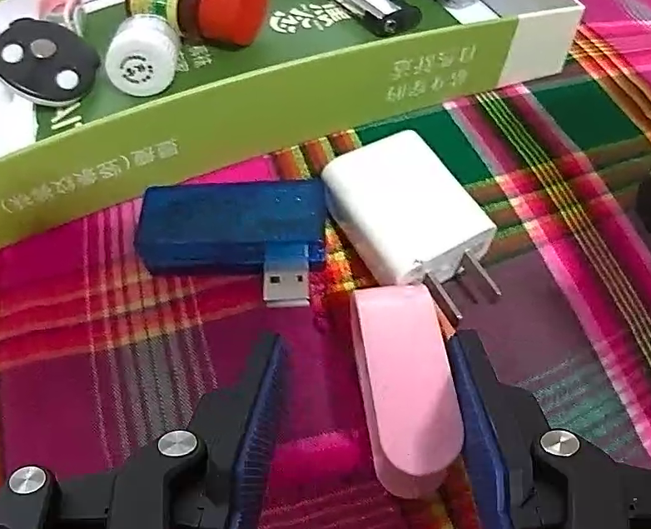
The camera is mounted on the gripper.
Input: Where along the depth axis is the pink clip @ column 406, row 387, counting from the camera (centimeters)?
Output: 10.5 cm
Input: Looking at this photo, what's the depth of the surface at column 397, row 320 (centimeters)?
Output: 11.4 cm
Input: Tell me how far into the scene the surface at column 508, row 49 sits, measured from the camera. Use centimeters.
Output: 16.7 cm
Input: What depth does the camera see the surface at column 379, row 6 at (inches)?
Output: 7.6 in
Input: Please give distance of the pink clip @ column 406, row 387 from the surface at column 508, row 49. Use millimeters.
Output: 130 mm
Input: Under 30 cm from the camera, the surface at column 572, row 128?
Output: yes
